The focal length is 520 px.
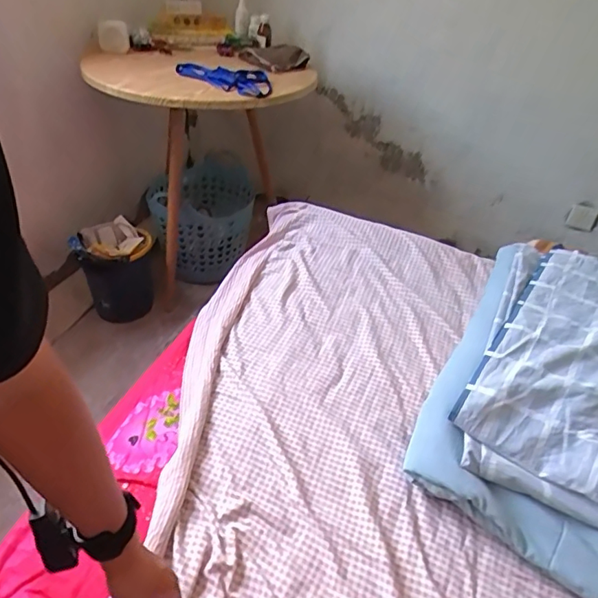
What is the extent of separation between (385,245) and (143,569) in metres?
0.889

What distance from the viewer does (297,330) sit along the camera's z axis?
3.360ft

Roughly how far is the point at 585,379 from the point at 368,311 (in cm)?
42.7

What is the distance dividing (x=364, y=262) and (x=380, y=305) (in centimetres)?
13.2

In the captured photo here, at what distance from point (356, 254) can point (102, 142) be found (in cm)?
103.9

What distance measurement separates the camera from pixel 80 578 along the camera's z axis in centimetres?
64.8

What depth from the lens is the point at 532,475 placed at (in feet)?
2.369

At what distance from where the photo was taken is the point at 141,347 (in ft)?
4.958

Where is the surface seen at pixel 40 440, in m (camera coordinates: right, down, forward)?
(-0.195, 0.107, 0.393)

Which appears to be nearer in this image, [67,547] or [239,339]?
[67,547]

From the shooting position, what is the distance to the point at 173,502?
0.727m

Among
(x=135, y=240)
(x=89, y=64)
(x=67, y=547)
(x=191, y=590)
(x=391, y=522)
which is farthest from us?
(x=135, y=240)

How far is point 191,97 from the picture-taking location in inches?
50.16

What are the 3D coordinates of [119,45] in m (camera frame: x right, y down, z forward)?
(-0.531, -0.748, 1.536)

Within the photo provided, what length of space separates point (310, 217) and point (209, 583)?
885mm

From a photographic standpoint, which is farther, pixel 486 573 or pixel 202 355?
pixel 202 355

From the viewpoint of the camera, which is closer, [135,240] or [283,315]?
[283,315]

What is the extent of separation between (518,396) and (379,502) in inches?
9.98

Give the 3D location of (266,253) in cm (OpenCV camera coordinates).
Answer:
(-7.8, -10.8, 124.7)

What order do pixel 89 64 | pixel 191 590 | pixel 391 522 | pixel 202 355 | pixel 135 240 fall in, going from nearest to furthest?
1. pixel 191 590
2. pixel 391 522
3. pixel 202 355
4. pixel 89 64
5. pixel 135 240

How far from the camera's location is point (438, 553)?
2.355 feet

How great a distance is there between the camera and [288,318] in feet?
3.418

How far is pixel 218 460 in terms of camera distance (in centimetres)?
80.0
